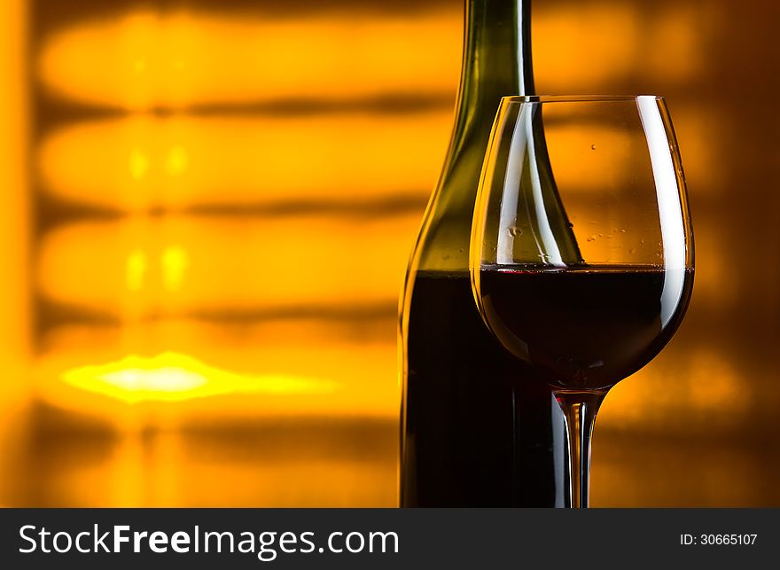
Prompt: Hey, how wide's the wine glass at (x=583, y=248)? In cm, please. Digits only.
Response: 8.5

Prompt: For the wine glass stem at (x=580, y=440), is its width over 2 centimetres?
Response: No.

